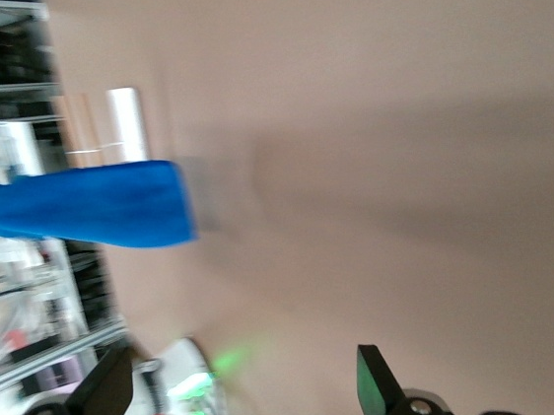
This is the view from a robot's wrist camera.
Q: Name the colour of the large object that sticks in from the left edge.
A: The object sticking in from the left edge is bright blue.
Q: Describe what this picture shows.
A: A blurry, tilted view shows a plain beige-pink surface with soft shadows, a blue object reaching in from the left, cluttered metal shelving or framework along the left side, and dark gripper parts with a green glow at the bottom.
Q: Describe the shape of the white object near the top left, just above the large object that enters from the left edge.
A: A narrow, upright rectangle.
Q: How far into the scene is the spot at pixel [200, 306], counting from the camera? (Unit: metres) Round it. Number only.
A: 0.87
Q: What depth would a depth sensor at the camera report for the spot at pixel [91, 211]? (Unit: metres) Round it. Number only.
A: 0.58
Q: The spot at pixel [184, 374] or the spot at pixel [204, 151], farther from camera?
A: spot at pixel [184, 374]
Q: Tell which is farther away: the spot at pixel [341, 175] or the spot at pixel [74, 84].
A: spot at pixel [74, 84]
